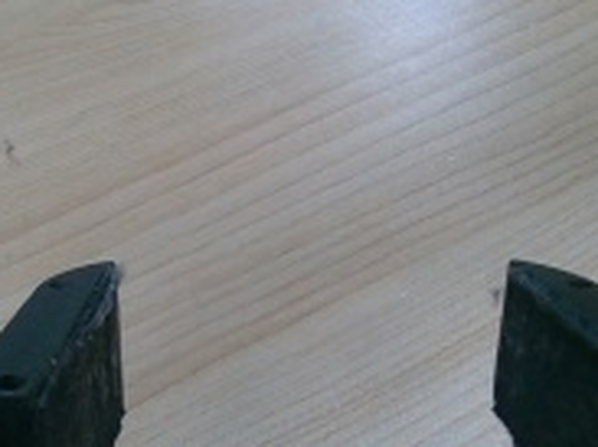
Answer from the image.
More than 10 centimetres between the camera and the spot at x=439, y=99?
Options: No | Yes
-> Yes
I want to know how far the spot at x=397, y=24 is from the camera.
Options: 125.8 centimetres | 74.8 centimetres | 26.5 centimetres | 44.5 centimetres
-> 26.5 centimetres
Pick the nearer of the spot at x=485, y=181 and the spot at x=272, y=89.
Options: the spot at x=485, y=181 | the spot at x=272, y=89
-> the spot at x=485, y=181
